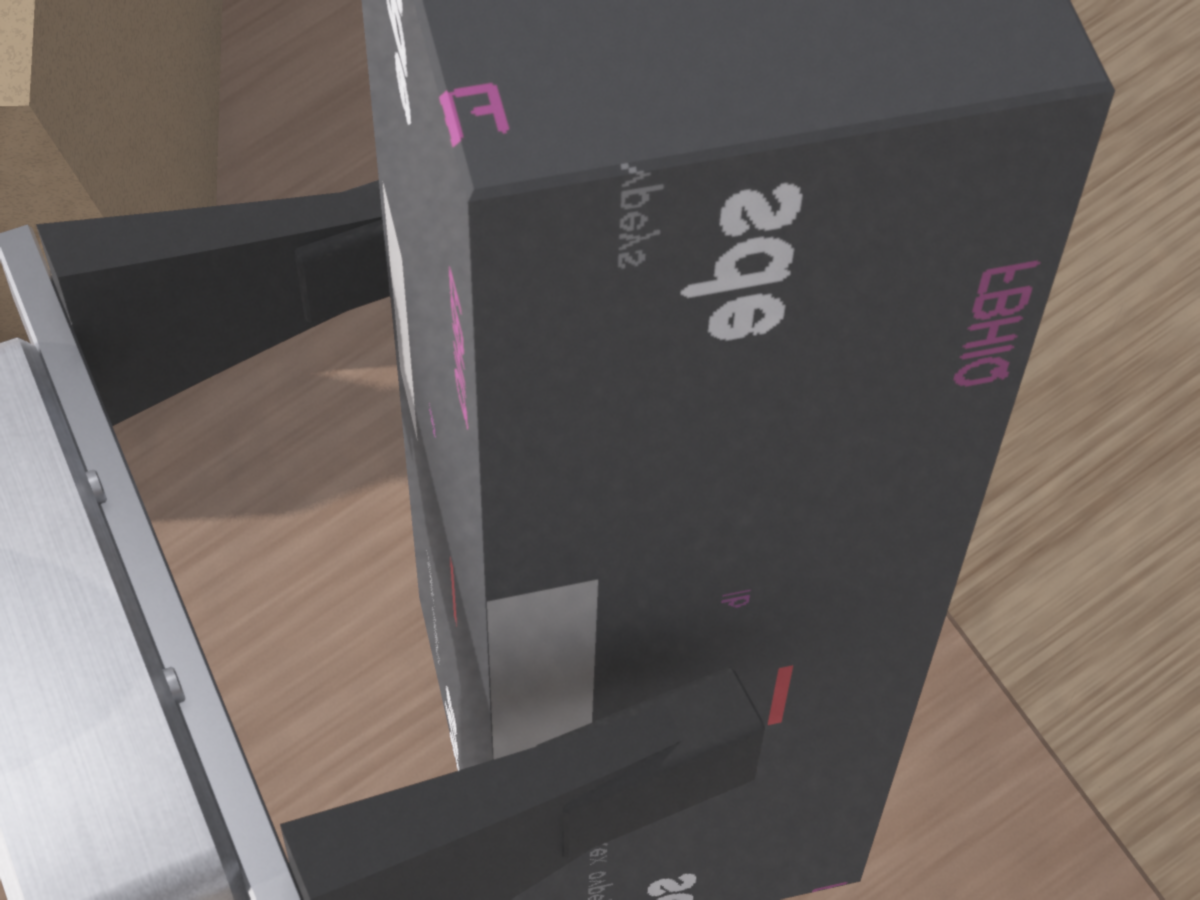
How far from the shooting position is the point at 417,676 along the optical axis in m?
0.691

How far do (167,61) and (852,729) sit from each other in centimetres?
40.0

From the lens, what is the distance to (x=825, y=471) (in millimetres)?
269

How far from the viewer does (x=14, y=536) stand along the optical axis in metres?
0.296

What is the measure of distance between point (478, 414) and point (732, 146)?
0.150 feet

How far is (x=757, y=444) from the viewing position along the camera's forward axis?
26.0 cm

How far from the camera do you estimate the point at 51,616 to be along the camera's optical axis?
28.9cm

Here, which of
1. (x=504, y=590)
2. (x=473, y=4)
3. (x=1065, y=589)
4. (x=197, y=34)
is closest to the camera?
(x=473, y=4)

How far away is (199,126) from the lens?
27.88 inches

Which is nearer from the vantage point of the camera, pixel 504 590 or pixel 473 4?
pixel 473 4

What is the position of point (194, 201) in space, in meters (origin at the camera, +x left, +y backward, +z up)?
(0.130, -0.697, 0.080)

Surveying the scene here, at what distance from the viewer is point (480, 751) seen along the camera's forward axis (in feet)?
1.104

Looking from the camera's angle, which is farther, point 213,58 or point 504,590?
point 213,58

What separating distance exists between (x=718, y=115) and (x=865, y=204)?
20 millimetres

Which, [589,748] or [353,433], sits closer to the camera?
[589,748]

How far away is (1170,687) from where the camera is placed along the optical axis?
160.2 cm

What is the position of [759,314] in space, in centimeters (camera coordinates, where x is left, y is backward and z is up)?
(-1.7, -23.7, 1.5)

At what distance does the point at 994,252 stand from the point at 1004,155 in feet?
0.055

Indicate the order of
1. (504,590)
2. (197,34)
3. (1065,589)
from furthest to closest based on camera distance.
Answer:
(1065,589) > (197,34) > (504,590)

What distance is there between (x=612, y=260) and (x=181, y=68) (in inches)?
19.21

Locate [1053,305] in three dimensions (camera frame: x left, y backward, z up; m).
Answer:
(-0.352, -1.681, 0.112)

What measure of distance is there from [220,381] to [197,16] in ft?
0.393

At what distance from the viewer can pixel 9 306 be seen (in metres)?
0.643
